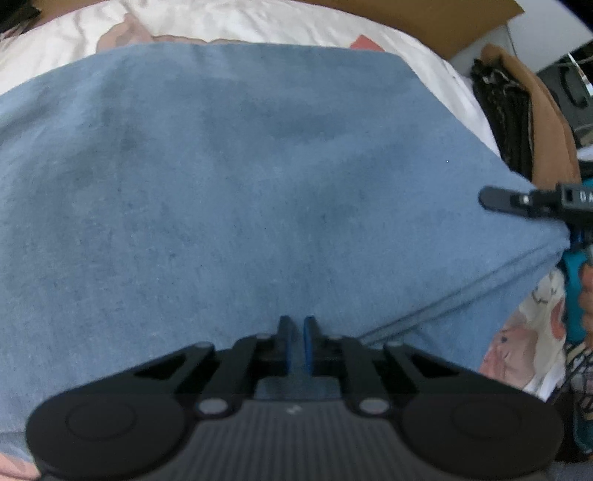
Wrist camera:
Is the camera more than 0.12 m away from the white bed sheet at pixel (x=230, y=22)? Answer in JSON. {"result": true}
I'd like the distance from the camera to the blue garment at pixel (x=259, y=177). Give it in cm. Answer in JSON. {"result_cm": 16.5}
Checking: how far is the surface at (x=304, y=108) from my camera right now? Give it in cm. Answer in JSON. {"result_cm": 18.4}
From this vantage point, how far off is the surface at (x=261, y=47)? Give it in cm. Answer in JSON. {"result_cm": 17.9}
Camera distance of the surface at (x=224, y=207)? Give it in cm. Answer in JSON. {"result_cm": 15.3}
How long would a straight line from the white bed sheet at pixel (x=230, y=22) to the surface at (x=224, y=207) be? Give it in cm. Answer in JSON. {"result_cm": 22.4}
